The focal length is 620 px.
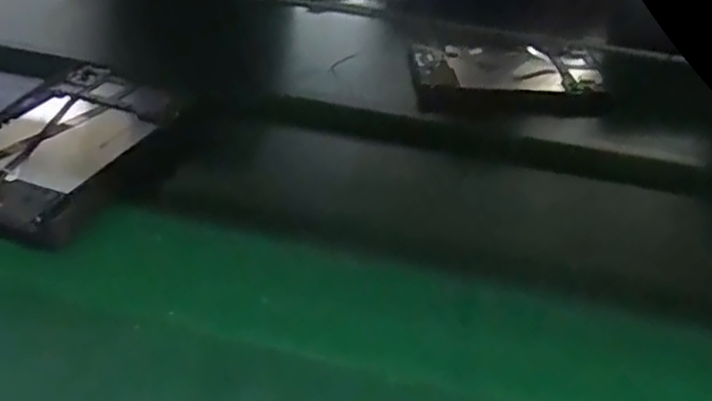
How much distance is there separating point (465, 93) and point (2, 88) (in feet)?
1.729

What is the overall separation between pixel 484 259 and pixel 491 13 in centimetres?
78.3

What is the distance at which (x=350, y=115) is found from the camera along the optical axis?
2.257ft

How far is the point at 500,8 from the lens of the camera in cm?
124.5

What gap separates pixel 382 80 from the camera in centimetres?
99.9

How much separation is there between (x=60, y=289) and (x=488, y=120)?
1.592 ft

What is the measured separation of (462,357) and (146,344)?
0.245 metres

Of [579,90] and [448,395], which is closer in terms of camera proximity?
[448,395]

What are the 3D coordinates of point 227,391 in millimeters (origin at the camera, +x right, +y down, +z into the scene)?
(-87, 129, 422)

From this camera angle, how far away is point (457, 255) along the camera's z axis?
599 millimetres

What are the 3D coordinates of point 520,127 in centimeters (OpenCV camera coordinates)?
(19.2, -8.6, 73.1)

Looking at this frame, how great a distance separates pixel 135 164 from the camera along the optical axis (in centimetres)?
53.8

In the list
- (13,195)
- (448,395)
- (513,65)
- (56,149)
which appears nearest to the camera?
(448,395)

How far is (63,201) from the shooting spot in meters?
0.490

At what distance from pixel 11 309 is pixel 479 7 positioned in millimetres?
1036

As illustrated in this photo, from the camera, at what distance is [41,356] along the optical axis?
1.521 ft

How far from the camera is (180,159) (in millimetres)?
562

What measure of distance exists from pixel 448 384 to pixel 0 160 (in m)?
0.408

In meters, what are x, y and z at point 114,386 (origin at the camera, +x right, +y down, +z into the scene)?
(-0.189, 0.146, 0.488)

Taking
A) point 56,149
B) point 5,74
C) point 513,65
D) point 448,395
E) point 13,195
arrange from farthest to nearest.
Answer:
point 513,65, point 5,74, point 56,149, point 13,195, point 448,395

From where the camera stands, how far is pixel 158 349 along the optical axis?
0.492 meters

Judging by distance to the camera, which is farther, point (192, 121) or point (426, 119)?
point (426, 119)

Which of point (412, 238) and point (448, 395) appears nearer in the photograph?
point (448, 395)
